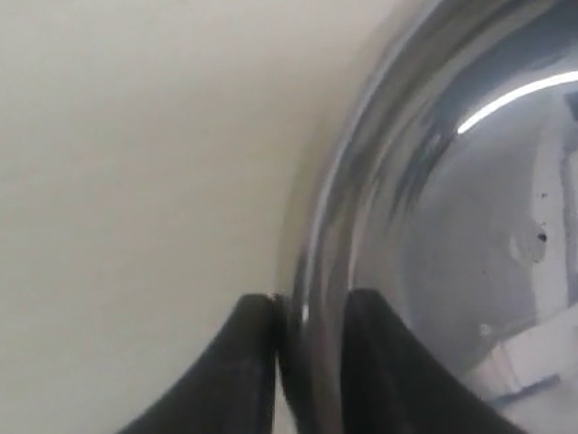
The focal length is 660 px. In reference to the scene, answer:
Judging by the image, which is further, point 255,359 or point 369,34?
point 369,34

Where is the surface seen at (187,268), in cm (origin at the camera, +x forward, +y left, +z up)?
(15.6, 2.4, -1.2)

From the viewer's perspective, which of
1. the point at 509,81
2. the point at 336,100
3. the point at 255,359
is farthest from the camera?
the point at 336,100

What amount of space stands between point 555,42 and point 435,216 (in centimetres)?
4.4

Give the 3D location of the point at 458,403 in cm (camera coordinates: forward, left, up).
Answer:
(8.8, -2.2, -2.5)

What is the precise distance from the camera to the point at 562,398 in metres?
0.140

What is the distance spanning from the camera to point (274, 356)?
0.126 meters

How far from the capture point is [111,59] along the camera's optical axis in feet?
0.490

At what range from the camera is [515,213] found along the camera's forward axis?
5.50 inches

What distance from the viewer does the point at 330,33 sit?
0.517 ft

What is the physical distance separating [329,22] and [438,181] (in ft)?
0.159

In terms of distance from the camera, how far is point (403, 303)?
137mm

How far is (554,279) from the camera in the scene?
0.141 meters

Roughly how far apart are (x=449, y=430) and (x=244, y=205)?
0.088 metres

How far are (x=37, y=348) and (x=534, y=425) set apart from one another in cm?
11.0

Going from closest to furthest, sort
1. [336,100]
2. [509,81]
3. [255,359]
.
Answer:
[255,359] → [509,81] → [336,100]

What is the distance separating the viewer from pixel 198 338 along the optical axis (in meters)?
0.157

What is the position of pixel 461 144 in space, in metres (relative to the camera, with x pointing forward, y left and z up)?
(0.138, -0.036, 0.015)

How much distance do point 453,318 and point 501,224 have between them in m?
0.022

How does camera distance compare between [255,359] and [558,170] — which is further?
[558,170]

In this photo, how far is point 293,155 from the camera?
15.8 centimetres

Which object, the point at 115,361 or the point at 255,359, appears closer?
the point at 255,359

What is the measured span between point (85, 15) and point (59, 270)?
0.057 m
